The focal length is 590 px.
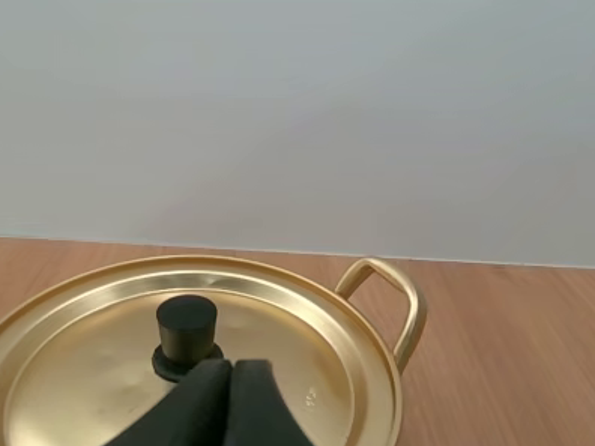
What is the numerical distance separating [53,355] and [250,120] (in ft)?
0.703

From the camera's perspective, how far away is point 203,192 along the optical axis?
1.385 feet

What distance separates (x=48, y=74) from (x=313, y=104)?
0.172 meters

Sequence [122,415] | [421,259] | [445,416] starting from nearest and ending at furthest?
[122,415], [445,416], [421,259]

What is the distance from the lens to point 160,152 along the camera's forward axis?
406 mm

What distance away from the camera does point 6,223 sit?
42.9 centimetres

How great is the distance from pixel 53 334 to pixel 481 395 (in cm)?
22.7

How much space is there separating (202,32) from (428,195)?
19.5 cm

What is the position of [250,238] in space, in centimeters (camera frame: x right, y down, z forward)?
(-3.6, 1.2, 44.2)

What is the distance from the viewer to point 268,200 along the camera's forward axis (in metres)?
0.427

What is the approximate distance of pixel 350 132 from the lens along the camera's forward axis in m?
0.404

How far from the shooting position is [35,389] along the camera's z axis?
215 millimetres

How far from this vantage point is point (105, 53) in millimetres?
372

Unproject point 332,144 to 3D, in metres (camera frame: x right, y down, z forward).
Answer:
(0.024, -0.054, 0.408)

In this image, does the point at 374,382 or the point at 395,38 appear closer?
the point at 374,382

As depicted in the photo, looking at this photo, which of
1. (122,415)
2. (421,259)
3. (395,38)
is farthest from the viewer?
(421,259)

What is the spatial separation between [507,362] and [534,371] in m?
0.016

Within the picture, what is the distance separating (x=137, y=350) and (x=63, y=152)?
215 millimetres

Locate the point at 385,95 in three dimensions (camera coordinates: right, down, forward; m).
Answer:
(0.059, -0.085, 0.392)

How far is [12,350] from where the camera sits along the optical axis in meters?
0.225

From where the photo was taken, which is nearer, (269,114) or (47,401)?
(47,401)

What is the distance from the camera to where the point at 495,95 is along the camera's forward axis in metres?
0.395

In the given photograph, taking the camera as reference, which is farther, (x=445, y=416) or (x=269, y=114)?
(x=269, y=114)
